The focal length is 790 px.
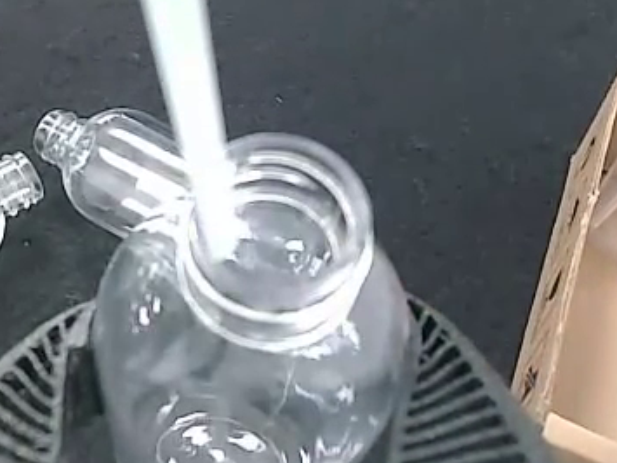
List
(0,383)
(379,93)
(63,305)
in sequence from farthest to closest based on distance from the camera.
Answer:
(379,93), (63,305), (0,383)

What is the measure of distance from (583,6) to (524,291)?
0.15 metres

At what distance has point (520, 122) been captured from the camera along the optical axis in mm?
313

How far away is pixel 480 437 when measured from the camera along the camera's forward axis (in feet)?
0.33

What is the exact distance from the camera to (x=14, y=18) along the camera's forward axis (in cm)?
31.7

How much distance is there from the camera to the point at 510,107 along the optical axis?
0.32m

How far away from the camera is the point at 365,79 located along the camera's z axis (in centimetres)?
31.8

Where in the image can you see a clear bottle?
(249,385)

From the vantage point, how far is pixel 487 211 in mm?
288

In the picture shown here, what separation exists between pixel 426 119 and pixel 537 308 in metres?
0.09

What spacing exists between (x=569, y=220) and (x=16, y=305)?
0.579 feet

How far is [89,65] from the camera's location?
12.02 inches

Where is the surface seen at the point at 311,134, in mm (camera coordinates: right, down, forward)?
(1, -36, 298)

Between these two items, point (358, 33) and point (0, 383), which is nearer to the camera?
point (0, 383)

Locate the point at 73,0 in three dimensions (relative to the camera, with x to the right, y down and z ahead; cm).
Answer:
(-10.0, -9.9, 32.6)

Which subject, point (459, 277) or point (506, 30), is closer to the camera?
point (459, 277)

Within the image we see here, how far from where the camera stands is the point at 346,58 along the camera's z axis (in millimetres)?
323
